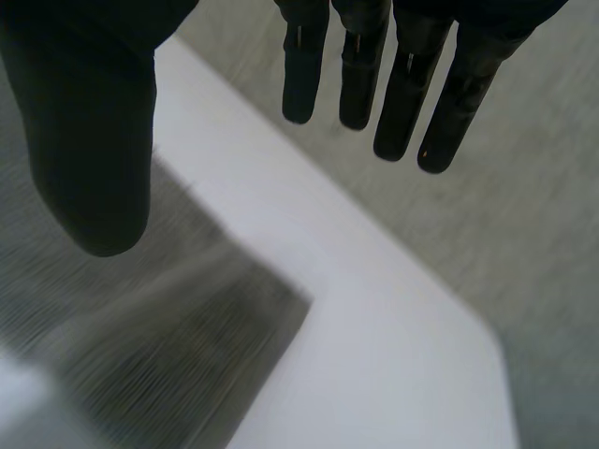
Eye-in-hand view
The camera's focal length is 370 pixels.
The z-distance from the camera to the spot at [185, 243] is 31.9 centimeters.
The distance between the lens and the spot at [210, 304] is 29.3 centimeters.
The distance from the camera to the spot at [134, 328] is 24.0 centimeters.
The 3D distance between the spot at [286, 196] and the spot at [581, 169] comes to 41.4 centimeters.
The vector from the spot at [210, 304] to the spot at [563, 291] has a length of 55.5 centimeters.
